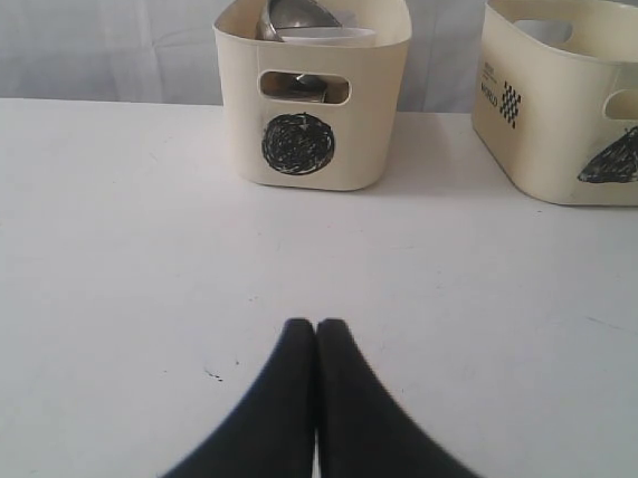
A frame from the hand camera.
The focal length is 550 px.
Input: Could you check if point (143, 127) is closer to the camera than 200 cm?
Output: Yes
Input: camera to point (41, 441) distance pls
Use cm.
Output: 32.4 cm
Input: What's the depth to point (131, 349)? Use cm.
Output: 38.7 cm
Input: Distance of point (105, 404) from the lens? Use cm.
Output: 34.6 cm
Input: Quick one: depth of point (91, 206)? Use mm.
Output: 556 mm
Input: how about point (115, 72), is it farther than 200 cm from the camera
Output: No
